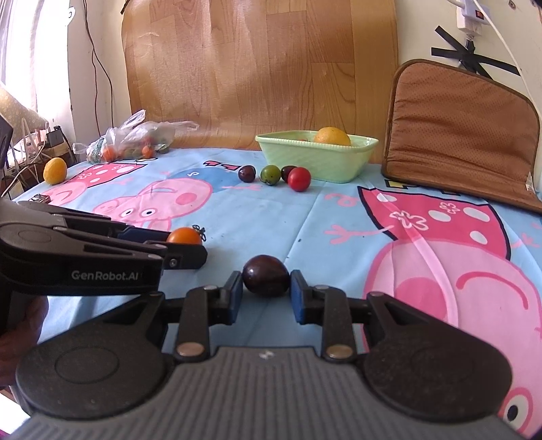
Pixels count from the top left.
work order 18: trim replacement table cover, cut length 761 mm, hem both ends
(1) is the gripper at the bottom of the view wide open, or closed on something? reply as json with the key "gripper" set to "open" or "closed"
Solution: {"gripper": "closed"}
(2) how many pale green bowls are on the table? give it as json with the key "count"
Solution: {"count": 1}
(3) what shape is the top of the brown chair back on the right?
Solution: gently arched with rounded corners
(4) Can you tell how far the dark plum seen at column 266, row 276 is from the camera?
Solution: 131 mm
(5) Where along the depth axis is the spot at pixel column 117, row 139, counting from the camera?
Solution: 505 mm
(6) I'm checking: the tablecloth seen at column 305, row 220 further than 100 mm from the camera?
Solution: yes
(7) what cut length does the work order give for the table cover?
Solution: the work order gives a cut length of 761 mm.
